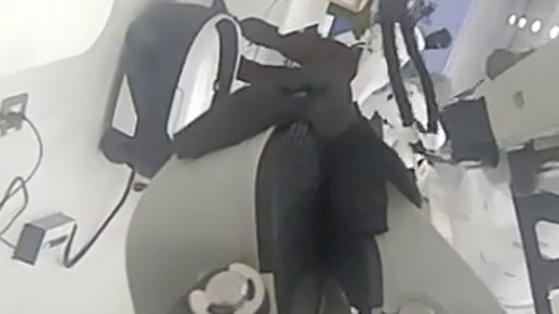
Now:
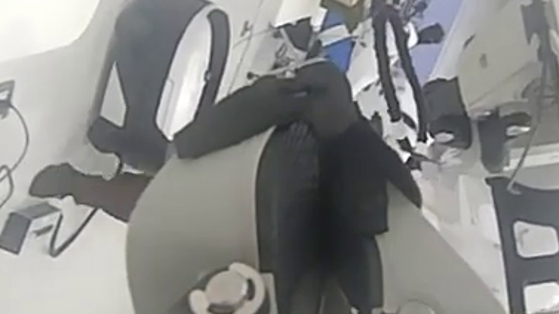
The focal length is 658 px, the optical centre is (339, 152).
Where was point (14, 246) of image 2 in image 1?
[29, 256]
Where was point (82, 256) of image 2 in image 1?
[95, 266]
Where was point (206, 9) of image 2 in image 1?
[214, 19]
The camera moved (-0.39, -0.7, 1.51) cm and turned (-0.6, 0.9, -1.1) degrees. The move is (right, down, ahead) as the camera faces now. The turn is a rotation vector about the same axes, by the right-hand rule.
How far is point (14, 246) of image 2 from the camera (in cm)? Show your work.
In image 1: (29, 256)
Lens distortion: small
With the camera's turn undone = (29, 256) rotated by (0.6, -0.9, 1.1) degrees = (15, 244)
Disparity in y = 244 - 246 = -2 px, too small to triangulate
Estimated depth ≈ 209.4 cm
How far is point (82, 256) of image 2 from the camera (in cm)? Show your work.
In image 1: (95, 266)
Lens distortion: small
With the camera's turn undone = (95, 266) rotated by (0.6, -0.9, 1.1) degrees = (82, 255)
Disparity in y = 255 - 256 = -1 px, too small to triangulate
Estimated depth ≈ 273.4 cm
